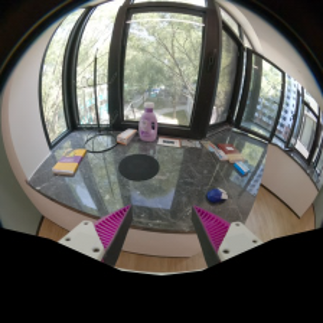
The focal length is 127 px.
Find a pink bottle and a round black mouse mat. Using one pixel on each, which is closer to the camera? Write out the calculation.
Pink bottle: pixel (147, 123), depth ≈ 80.5 cm
Round black mouse mat: pixel (139, 167), depth ≈ 65.9 cm
Compare the depths: 65.9 < 80.5
Closer to the camera: round black mouse mat
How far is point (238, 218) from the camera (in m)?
0.436
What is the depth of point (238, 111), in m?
1.218
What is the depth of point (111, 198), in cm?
48.7
